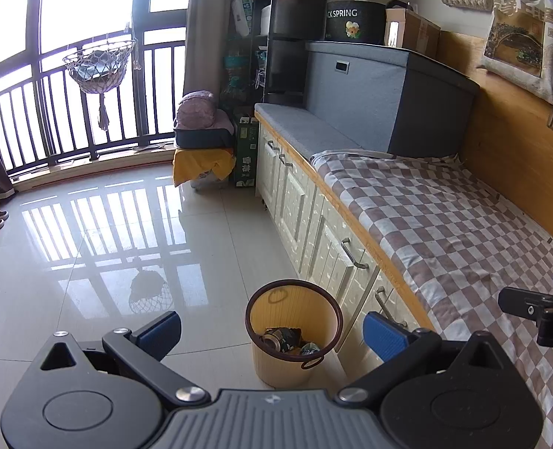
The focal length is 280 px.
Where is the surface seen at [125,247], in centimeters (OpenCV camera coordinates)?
(-71.7, 9.5, 117.5)

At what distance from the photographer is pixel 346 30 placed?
0.93m

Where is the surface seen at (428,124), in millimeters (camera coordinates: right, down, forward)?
(473, -324, 733)

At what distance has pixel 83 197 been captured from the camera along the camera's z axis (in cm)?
151.9

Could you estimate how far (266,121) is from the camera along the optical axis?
1122 mm

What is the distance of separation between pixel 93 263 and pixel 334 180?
1.10 meters

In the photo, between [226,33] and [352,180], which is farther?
[226,33]

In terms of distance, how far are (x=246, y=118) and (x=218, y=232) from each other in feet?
2.09

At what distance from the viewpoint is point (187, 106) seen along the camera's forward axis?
1312 mm

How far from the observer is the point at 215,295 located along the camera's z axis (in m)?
1.00

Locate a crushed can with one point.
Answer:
(275,340)

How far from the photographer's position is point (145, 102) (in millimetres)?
1712

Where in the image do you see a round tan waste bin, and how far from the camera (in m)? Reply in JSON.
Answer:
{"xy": [269, 302], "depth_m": 0.751}

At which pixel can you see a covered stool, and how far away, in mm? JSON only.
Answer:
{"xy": [202, 161], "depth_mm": 1430}

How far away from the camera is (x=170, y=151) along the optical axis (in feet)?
6.22

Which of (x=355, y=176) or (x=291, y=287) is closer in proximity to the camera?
(x=355, y=176)

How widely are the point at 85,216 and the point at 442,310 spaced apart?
171.1cm

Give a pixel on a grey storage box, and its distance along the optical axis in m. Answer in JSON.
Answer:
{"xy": [376, 91], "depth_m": 0.758}

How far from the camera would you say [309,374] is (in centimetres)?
65.7

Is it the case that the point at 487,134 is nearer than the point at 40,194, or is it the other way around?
the point at 487,134

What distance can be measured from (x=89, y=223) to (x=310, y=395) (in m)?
1.62
